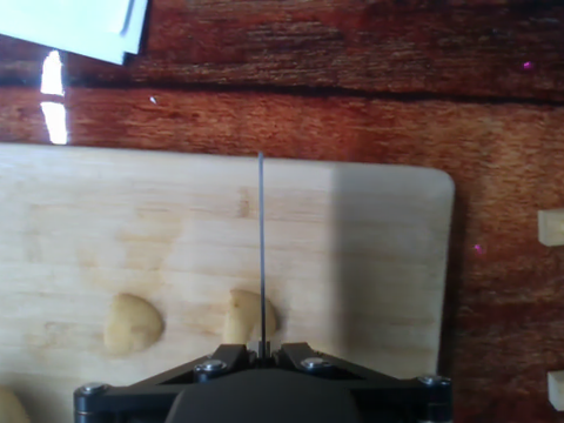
* **Euclidean the spot at pixel (394,195)–the spot at pixel (539,135) (metres):** 0.10
* **3D dist the spot at pixel (55,143) to the spot at pixel (215,213) (metres):** 0.12
* **point-to-point distance the spot at pixel (280,103)–the spot at pixel (95,316) (metres):** 0.19
* **depth of the spot at pixel (272,114) (metres):** 0.35
* **lens-to-spot at pixel (280,103) distance (metres):** 0.35
